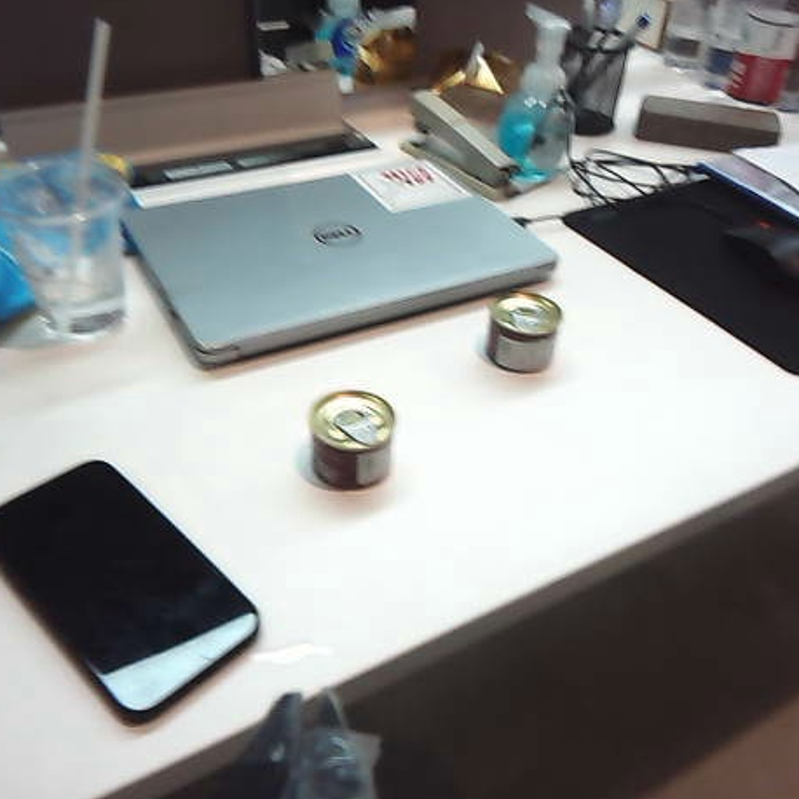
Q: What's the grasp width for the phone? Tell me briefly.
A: Something like 82 millimetres.
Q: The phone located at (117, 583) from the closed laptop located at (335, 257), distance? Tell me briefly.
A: About 344 millimetres apart.
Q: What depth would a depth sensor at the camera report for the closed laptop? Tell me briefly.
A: Around 665 millimetres.
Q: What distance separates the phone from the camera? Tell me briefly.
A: 419 millimetres, roughly.
